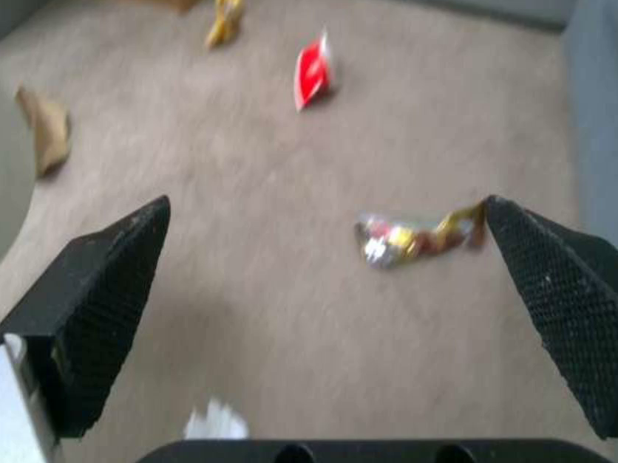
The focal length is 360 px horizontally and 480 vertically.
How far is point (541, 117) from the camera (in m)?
0.725
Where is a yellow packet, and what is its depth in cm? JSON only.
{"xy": [225, 8], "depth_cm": 92.8}
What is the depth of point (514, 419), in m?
0.402
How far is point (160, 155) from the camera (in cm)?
66.0
